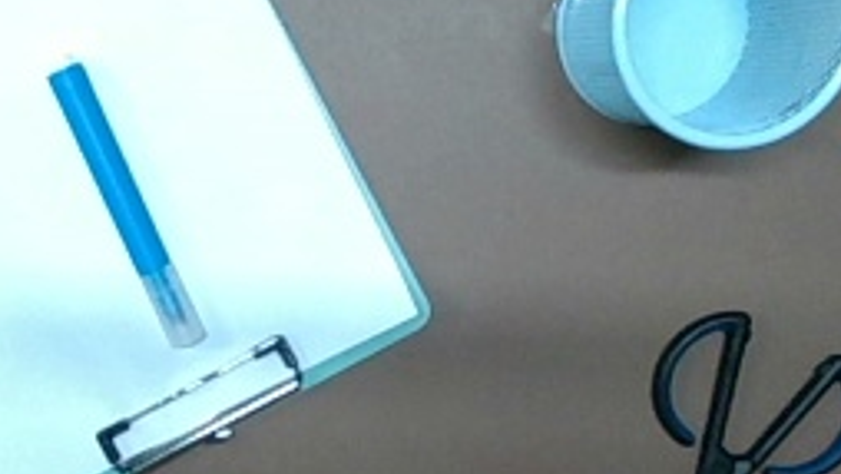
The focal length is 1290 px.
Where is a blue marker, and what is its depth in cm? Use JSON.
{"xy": [74, 87], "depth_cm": 52.9}
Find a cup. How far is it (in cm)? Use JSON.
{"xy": [706, 21], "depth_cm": 53.3}
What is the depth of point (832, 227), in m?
0.558
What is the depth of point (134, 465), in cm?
57.0
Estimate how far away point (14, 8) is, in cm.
53.6
